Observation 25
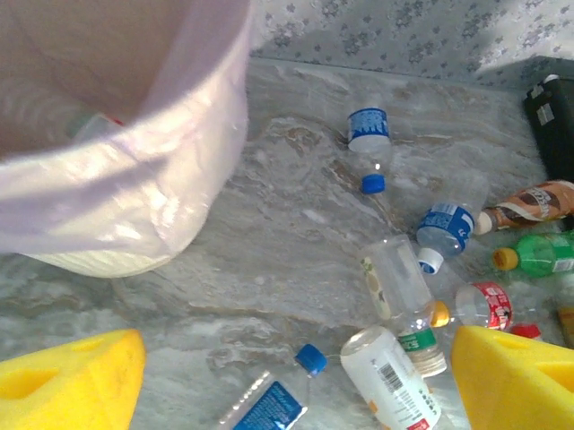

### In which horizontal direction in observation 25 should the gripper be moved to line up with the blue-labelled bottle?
Right

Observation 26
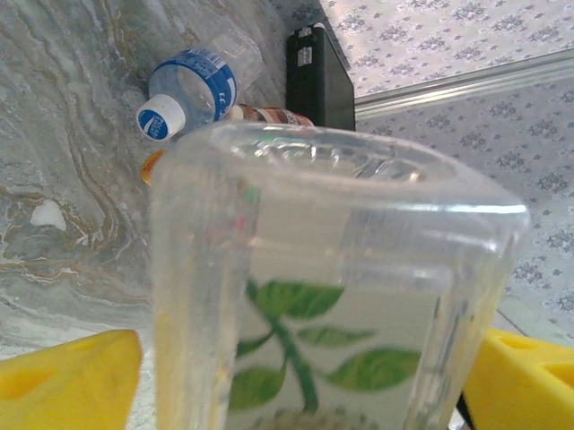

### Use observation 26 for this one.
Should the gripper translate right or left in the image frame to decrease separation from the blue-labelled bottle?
Left

